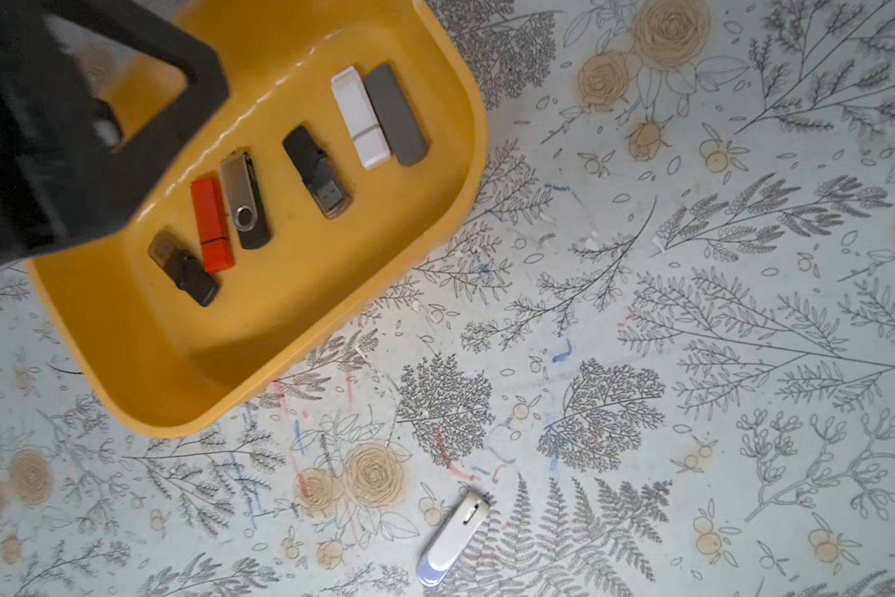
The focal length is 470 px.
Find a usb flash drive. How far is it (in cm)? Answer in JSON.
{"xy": [454, 539], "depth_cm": 27.8}
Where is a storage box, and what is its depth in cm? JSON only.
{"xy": [152, 377], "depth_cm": 28.3}
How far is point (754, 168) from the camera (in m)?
0.250
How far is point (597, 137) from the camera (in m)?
0.263
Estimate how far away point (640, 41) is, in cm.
25.8
